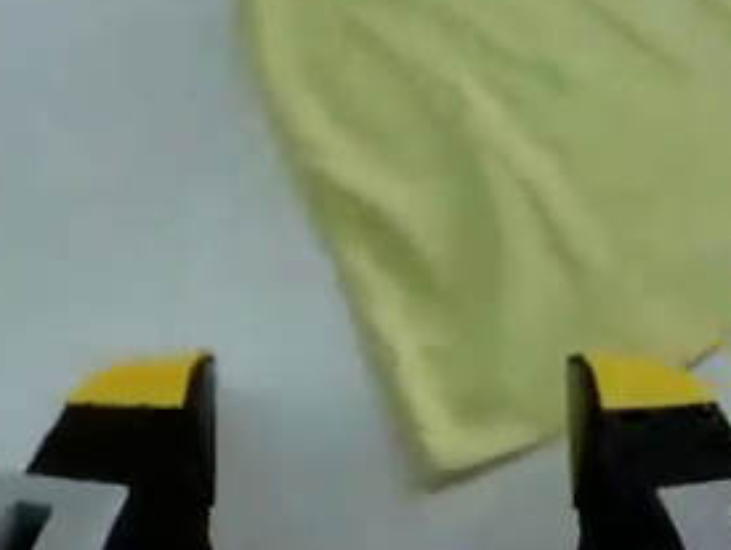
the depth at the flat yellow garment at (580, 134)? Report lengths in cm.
19.3 centimetres.

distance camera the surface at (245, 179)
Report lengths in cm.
16.9 centimetres.

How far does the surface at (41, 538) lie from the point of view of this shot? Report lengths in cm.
6.0 centimetres.

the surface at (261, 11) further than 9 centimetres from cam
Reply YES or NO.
YES.

